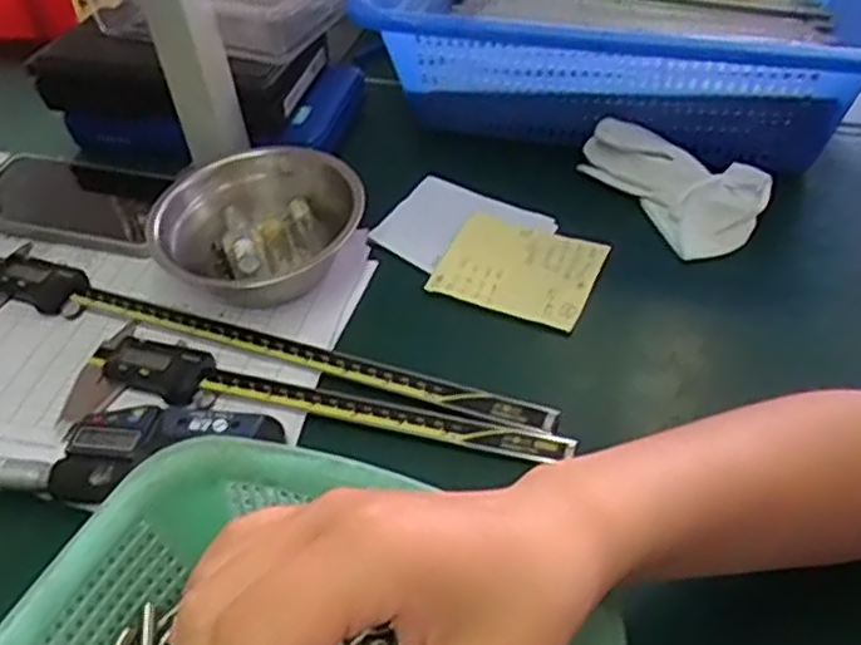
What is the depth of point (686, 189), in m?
0.540
